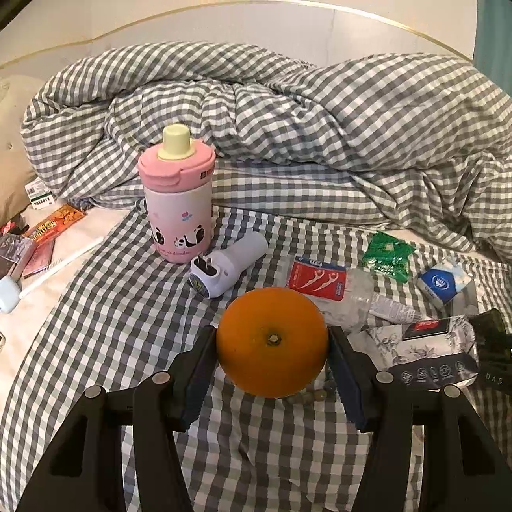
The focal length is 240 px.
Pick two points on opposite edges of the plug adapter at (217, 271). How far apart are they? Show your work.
Actual span: about 10.2 cm
Endpoints: (190, 285), (268, 247)
Span in pixels = sqrt((268 - 190)^2 + (285 - 247)^2) = 87 px
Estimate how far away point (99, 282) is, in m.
0.236
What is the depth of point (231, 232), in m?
0.333
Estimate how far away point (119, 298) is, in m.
0.230
